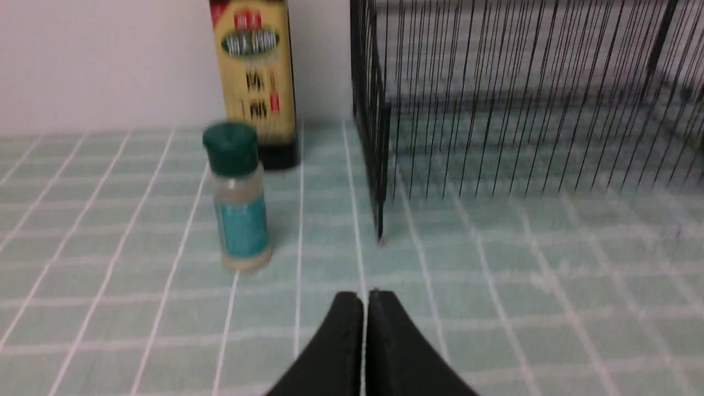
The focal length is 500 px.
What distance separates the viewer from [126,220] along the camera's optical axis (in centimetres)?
43.0

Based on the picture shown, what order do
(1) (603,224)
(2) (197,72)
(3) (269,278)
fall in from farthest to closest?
(2) (197,72) → (1) (603,224) → (3) (269,278)

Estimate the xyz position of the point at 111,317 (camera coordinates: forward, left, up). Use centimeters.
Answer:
(34.2, 16.6, -7.7)

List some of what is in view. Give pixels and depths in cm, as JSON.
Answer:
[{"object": "shaker", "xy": [237, 198], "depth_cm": 34.6}]

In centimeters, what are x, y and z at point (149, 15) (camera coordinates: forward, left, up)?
(50.5, 20.7, 19.1)

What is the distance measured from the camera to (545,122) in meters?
0.608

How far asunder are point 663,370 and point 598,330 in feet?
0.144

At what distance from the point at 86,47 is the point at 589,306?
528 millimetres

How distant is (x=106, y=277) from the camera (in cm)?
37.4

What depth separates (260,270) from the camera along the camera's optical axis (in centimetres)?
38.3

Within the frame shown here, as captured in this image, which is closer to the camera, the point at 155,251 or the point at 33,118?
the point at 155,251

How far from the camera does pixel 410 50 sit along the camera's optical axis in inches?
22.03

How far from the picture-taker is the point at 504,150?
0.545 metres

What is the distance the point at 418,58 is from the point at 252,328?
1.207ft

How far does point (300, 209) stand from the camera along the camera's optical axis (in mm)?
449

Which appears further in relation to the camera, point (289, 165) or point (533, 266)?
point (289, 165)

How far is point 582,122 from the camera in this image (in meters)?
0.613

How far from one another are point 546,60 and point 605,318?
342 mm
